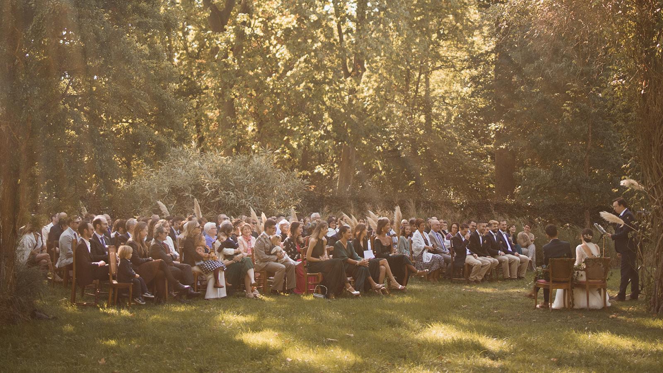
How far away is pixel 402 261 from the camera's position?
13375 millimetres

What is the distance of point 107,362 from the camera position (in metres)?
7.03

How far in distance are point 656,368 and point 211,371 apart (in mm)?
4412

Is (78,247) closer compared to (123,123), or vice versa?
(78,247)

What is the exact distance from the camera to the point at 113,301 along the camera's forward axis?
414 inches

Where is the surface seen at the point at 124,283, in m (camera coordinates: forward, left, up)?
(10.34, 3.11, -1.46)

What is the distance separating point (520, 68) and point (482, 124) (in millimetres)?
5908

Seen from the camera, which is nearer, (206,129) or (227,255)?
(227,255)

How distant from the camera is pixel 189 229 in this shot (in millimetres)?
11805

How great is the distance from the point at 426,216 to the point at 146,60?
10.9m

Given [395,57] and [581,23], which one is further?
[395,57]

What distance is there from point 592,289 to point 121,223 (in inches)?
320

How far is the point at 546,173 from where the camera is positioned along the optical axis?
24781 millimetres

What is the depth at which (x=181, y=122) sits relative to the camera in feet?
68.1

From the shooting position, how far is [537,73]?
81.0ft

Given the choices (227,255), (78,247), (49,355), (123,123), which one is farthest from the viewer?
(123,123)

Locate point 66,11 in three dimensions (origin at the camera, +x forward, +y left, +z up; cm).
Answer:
(926, 356, 235)

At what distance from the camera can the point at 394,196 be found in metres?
29.5

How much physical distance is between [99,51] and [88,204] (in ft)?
47.3

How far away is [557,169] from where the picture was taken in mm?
25078

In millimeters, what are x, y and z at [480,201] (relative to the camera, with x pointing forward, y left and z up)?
(25969, -5633, -570)

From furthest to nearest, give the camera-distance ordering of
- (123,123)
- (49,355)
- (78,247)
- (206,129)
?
(206,129), (123,123), (78,247), (49,355)

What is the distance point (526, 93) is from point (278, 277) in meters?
16.3
